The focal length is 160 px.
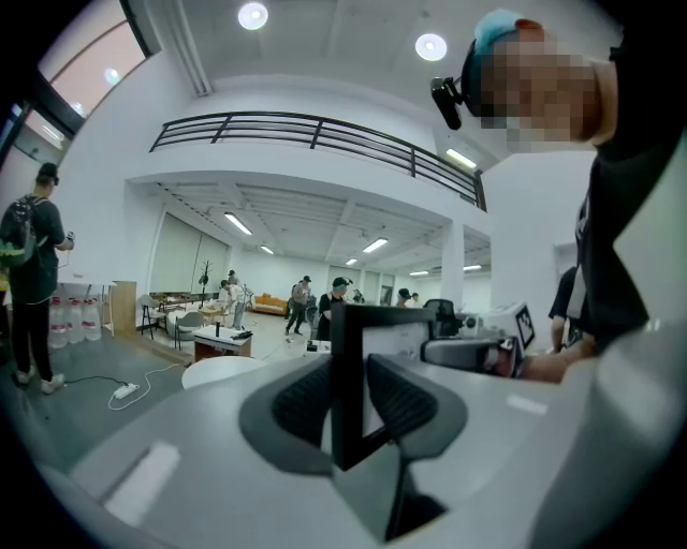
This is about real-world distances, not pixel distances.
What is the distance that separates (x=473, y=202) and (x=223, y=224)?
650.0cm

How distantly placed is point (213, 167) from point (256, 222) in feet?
7.918

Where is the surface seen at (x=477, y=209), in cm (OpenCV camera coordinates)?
(222.4, -113.9, 226.3)

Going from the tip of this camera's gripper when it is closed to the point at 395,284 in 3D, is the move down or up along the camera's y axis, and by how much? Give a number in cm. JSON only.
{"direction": "down", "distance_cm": 27.7}

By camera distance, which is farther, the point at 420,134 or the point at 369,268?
the point at 369,268

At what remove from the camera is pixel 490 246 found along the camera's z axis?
3220 millimetres

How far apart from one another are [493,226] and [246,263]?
696.3cm

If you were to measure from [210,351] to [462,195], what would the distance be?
4710 mm

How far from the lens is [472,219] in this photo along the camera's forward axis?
2213 millimetres

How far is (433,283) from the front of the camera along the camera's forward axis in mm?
5461

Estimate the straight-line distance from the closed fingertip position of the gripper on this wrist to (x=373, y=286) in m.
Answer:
5.439

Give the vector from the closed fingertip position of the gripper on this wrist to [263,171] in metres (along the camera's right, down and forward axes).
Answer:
(-0.995, -1.260, 1.445)

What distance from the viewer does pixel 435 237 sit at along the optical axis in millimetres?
3166

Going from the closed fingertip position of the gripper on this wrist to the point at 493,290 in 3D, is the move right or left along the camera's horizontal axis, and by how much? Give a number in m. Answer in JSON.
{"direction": "right", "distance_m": 2.414}

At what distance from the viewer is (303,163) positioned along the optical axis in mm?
1662

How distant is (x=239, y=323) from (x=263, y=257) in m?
2.596

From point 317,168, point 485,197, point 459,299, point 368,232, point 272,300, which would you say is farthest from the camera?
point 272,300

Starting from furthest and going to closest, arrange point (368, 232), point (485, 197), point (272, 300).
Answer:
point (272, 300), point (368, 232), point (485, 197)

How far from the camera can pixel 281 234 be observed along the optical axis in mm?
4660

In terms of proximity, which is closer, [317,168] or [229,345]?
[229,345]

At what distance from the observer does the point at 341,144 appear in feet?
6.599

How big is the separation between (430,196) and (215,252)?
6293 mm

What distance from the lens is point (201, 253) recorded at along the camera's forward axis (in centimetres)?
392.4

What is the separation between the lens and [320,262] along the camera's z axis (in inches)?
229.29

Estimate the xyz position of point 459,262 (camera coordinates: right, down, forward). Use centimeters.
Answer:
(160.7, -18.6, 207.4)

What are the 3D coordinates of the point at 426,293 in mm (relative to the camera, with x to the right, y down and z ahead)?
(2767, 653, 5414)

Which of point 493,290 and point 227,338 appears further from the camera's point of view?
point 493,290
